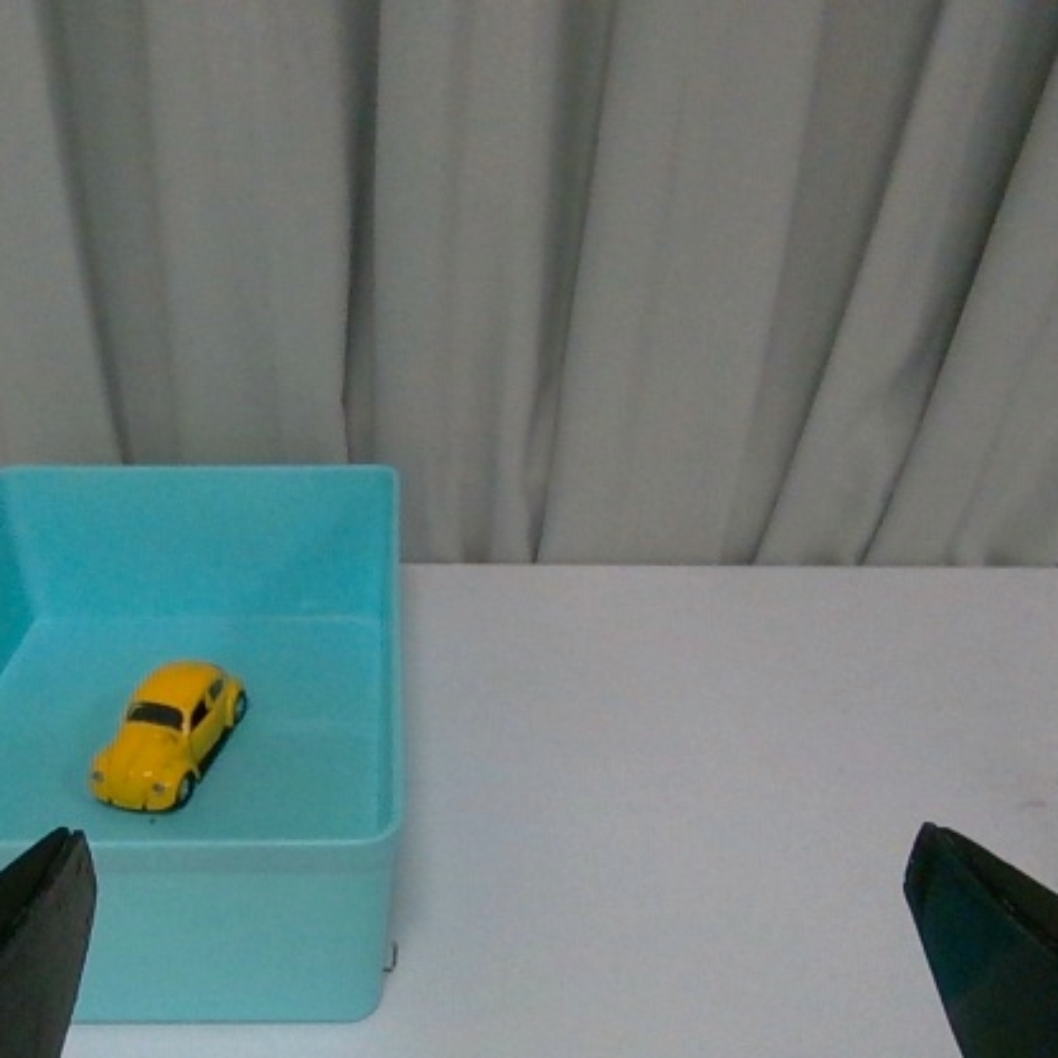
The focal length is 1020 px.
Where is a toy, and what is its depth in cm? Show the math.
Pixel: (168, 737)
Edges: (124, 809), (212, 663)
Size in the image = sqrt((212 - 124)^2 + (809 - 663)^2) = 170 px
Actual size: about 8.1 cm
Distance = focal length * actual size / size in the image = 1020 * 8.1 / 170 = 48.6 cm
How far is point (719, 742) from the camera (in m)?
0.538
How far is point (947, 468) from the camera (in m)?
0.634
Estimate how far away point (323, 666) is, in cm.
58.7
